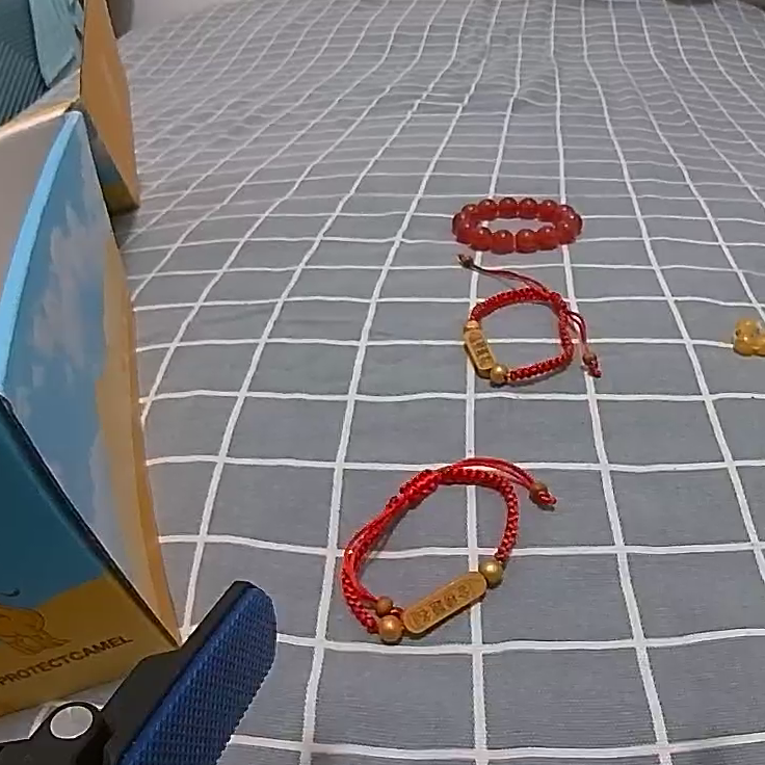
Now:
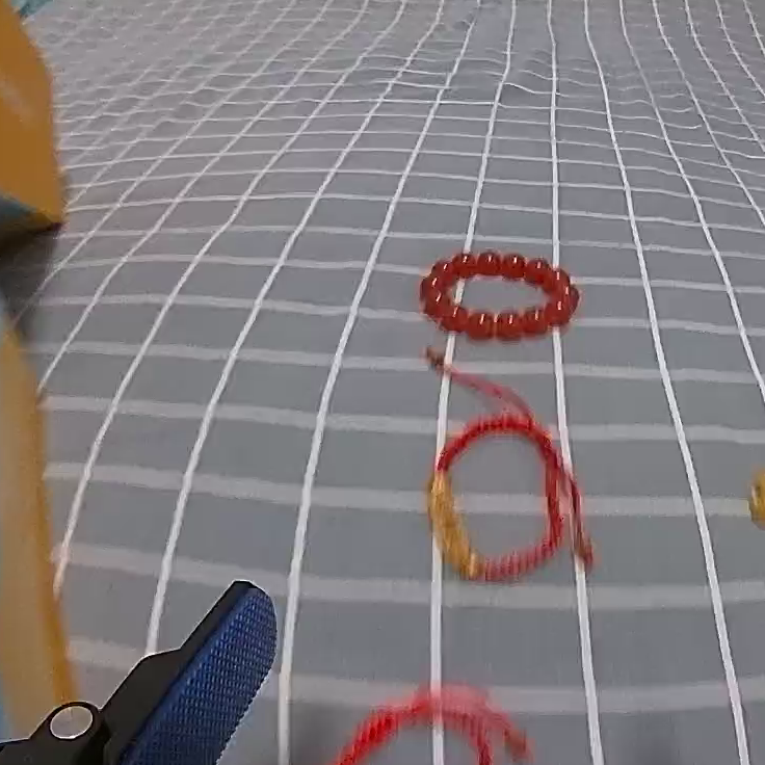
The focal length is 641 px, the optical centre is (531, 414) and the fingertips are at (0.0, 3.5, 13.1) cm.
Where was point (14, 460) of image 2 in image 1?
[116, 322]
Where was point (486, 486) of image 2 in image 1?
[510, 334]
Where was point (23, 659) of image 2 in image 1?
[119, 462]
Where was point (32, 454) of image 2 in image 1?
[127, 331]
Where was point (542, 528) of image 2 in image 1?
[556, 351]
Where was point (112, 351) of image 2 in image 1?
[195, 273]
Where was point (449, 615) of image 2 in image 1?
[481, 408]
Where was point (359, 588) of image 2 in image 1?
[406, 397]
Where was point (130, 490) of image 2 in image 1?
[213, 347]
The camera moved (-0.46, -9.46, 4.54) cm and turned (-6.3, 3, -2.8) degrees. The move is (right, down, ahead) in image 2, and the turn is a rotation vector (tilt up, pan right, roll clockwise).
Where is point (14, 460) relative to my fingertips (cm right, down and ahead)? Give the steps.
In image 1: (116, 322)
Lens distortion: too large to triangulate
Estimated depth ≈ 18.3 cm
Right of the camera ≈ -19.5 cm
Down from the camera ≈ 1.8 cm
Offset = (right, down, depth) - fingertips = (-19.5, 1.8, 18.3) - (0.0, 3.5, 13.1) = (-19.5, -1.7, 5.2) cm
Would the fingertips close on that exact spot? no
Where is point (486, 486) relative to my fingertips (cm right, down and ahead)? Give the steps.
In image 1: (510, 334)
Lens distortion: small
With the camera's turn undone = (510, 334) rotated by (6.3, -3, 2.8) degrees = (481, 259)
Parallax in y = 259 - 486 = -227 px
Pixels from centre = 259 - 414 = -155 px
Depth = (focal length · move down - pixels from centre · move ahead) / parallax = (641 · (-9.46) - (-155) · 4.54) / (-227) = (-6063.86 - (-703.7)) / (-227) = -5360.16 / (-227) = 23.6 cm
Right of the camera = (x - centre x) · depth / focal length = (486 - 531) · 23.6 / 641 = -1.7 cm
Down from the camera = (y - centre y) · depth / focal length = (486 - 414) · 23.6 / 641 = 2.7 cm
Offset = (right, down, depth) - fingertips = (-1.7, 2.7, 23.6) - (0.0, 3.5, 13.1) = (-1.7, -0.8, 10.5) cm
Would the fingertips close on that exact spot? no
